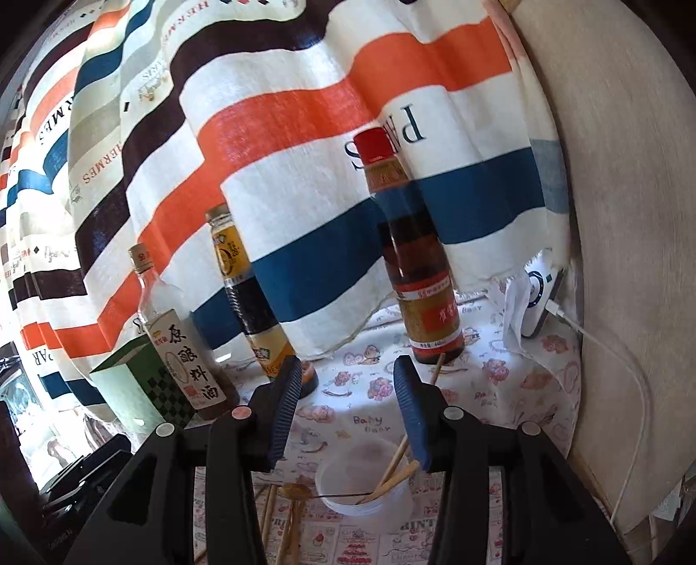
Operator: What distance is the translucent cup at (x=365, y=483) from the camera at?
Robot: 25.7 centimetres.
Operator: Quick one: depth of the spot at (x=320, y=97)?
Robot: 23.1 centimetres.
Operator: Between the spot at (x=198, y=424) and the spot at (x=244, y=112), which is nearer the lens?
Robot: The spot at (x=244, y=112).
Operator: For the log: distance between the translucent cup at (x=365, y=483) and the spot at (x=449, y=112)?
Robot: 39.1 centimetres.
